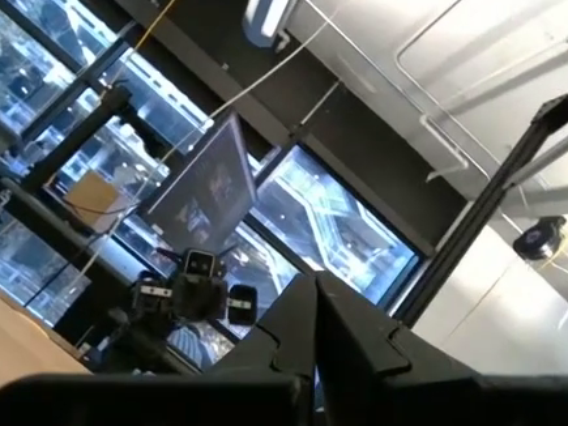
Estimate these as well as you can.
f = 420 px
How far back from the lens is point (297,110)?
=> 10.8 ft, roughly.
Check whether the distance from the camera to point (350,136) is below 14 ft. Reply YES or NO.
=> YES
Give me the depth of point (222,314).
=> Looks like 2.0 ft.
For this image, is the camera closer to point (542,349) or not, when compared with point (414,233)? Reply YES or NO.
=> YES
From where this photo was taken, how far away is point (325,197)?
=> 10.9 ft or so.
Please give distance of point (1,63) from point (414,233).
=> 10.6 ft
